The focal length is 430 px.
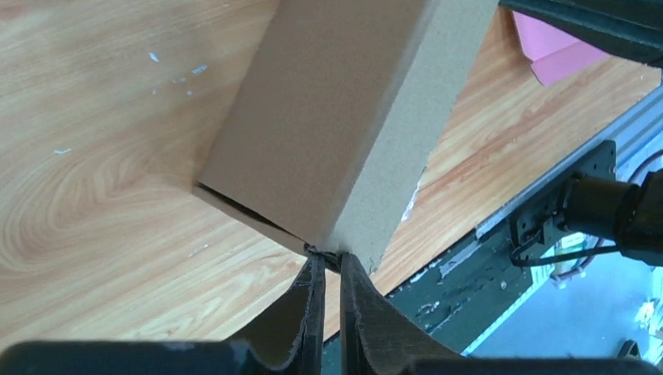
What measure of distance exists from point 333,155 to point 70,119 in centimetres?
13.3

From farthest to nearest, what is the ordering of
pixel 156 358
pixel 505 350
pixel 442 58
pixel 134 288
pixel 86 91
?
pixel 505 350 > pixel 134 288 > pixel 86 91 > pixel 442 58 > pixel 156 358

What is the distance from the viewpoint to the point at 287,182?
0.588 feet

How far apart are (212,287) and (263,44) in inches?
5.75

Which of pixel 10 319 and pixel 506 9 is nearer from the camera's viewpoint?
pixel 10 319

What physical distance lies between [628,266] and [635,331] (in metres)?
0.171

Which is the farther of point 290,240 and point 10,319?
point 10,319

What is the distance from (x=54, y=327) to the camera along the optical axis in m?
0.219

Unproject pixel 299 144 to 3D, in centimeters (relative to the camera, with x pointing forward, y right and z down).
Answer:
(18.5, -1.3, -1.8)

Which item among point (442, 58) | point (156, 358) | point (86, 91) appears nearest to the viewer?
point (156, 358)

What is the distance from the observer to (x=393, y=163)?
0.538 feet

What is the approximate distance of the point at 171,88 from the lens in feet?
0.758

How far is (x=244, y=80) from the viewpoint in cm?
24.7

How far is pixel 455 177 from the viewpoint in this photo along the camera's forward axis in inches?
14.78

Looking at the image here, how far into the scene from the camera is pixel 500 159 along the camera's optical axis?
1.335 ft

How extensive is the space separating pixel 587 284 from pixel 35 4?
2.098 feet

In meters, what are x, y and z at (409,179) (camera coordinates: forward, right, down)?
(0.170, 0.031, -0.003)

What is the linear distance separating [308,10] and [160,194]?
0.407ft

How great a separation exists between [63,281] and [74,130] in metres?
0.076

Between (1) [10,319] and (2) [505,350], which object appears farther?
(2) [505,350]

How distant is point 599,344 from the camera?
0.640 meters

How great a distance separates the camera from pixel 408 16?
0.165 m

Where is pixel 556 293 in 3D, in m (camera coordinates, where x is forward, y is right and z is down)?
(0.520, 0.276, 0.130)
